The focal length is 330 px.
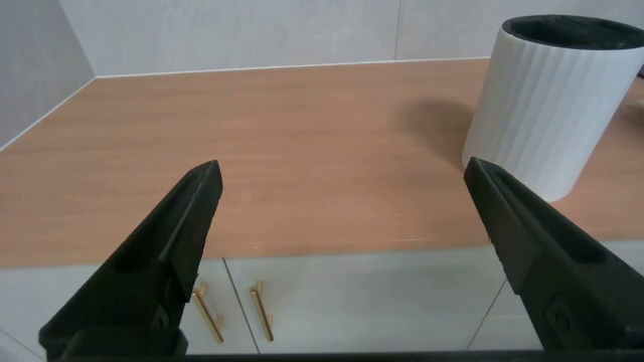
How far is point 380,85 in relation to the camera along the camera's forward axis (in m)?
0.753

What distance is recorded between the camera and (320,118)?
0.635 meters

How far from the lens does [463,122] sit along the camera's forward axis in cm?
60.8

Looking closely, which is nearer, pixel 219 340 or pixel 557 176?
pixel 557 176

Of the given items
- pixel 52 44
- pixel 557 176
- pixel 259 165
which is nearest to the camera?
pixel 557 176

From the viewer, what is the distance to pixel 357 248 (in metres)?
0.383

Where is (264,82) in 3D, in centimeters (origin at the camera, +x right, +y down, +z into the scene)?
(-14.4, -24.3, 77.9)

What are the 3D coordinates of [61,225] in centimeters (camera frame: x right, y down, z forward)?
(-34.7, 5.6, 42.0)

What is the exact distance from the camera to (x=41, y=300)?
43.3 cm

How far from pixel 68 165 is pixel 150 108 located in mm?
212

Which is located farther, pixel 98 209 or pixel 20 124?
pixel 20 124

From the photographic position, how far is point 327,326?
1.764ft

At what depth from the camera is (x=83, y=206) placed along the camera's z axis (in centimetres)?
44.7

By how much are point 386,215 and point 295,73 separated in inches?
21.02

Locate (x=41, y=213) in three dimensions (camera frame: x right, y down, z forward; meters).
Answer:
(-0.392, 0.042, 0.439)

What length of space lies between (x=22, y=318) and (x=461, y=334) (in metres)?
0.712

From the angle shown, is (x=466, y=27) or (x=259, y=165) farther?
(x=466, y=27)

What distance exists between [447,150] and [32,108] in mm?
820

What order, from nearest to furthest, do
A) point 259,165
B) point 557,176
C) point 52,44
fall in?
point 557,176 < point 259,165 < point 52,44

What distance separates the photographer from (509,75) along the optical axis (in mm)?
373

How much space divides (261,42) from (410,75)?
0.378m

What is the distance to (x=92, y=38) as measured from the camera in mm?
776

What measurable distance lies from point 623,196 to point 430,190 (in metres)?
0.267
